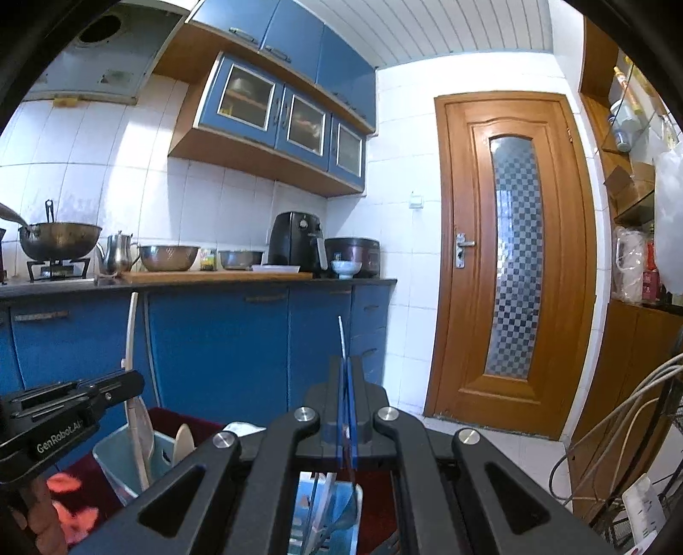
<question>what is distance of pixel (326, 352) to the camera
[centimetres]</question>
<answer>106.2 centimetres</answer>
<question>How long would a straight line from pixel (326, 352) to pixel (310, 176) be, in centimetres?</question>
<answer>89.8 centimetres</answer>
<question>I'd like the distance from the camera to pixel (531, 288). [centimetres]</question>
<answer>105.4 centimetres</answer>
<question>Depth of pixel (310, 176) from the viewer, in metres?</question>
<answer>1.274 metres</answer>
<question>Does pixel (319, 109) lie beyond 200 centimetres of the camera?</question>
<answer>no</answer>
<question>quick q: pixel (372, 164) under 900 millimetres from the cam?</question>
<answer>no</answer>
